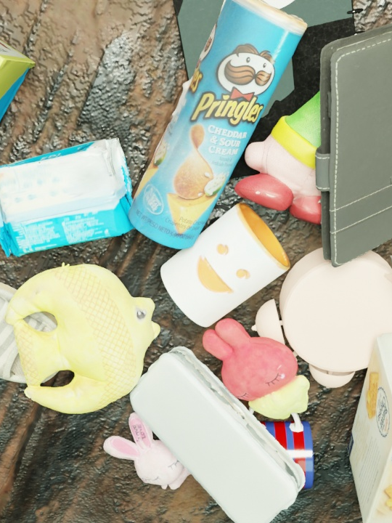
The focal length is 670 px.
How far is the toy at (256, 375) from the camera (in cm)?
69.6
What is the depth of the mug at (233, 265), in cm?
67.1
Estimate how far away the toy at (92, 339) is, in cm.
70.2
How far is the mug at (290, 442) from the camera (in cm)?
75.9
